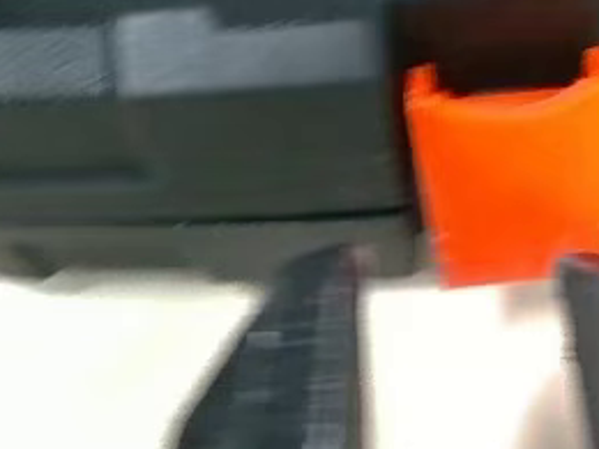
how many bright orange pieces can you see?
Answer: there's just one.
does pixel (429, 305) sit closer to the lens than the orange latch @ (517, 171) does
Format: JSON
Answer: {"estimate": false}
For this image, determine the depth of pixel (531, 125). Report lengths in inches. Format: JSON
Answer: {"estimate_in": 4.7}
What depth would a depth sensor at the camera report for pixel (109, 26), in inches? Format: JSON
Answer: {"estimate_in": 5.1}
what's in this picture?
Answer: it's a blurry close-up of a dark grey-green case or box with a bright orange piece on its side, sitting on a white surface, with dark gripper fingers in front.
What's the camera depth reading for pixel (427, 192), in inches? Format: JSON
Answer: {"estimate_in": 5.2}
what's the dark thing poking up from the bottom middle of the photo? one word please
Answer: gripper
